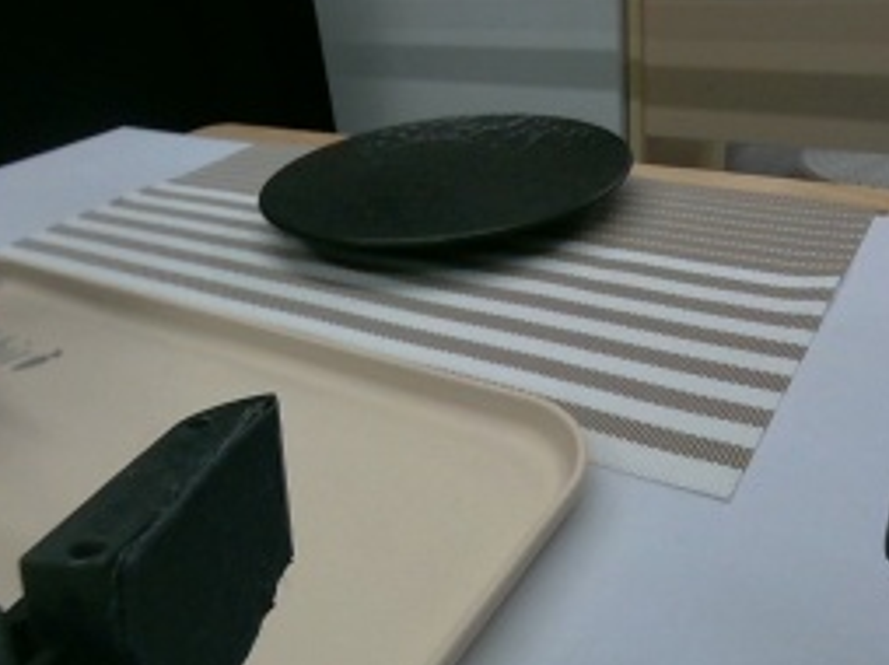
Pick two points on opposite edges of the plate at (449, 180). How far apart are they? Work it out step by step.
Real span: about 20.1 cm
Edges: (259, 203), (632, 162)
Apparent span = sqrt((632 - 259)^2 + (203 - 162)^2) = 375 px
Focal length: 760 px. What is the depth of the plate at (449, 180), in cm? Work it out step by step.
Distance from the camera = focal length * real span / apparent span = 760 * 20.1 / 375 = 40.7 cm
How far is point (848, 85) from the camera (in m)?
1.31
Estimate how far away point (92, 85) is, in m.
1.07
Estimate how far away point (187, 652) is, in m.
0.07
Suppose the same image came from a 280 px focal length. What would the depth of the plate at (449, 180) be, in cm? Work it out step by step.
Distance from the camera = focal length * real span / apparent span = 280 * 20.1 / 375 = 15.0 cm
